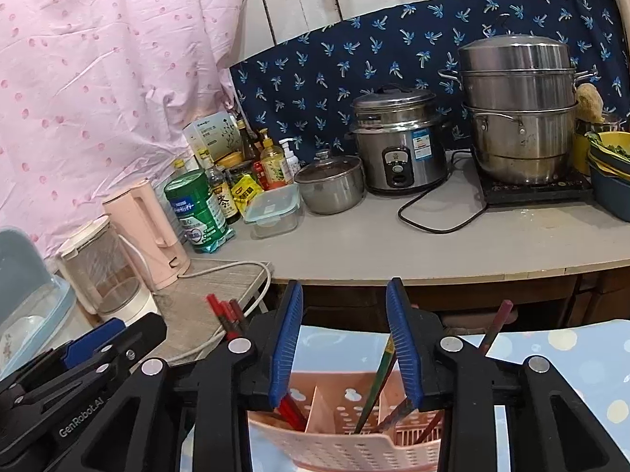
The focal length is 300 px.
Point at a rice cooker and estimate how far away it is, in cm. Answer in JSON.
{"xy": [396, 127], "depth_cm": 69.5}
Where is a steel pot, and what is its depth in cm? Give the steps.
Position in the image: (330, 184)
Edges: (301, 195), (362, 166)
Span in pixels = √((362 - 301)² + (195 - 166)²) = 68 px
True span ≈ 17.9 cm
Depth = focal length × true span / span in pixels = 300 × 17.9 / 68 = 79.0 cm
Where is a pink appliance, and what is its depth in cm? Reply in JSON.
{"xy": [135, 210], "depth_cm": 52.8}
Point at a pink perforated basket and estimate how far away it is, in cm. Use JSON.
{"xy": [330, 398], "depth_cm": 26.1}
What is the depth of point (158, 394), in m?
0.054
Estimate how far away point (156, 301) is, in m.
0.549
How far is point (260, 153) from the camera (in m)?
1.012
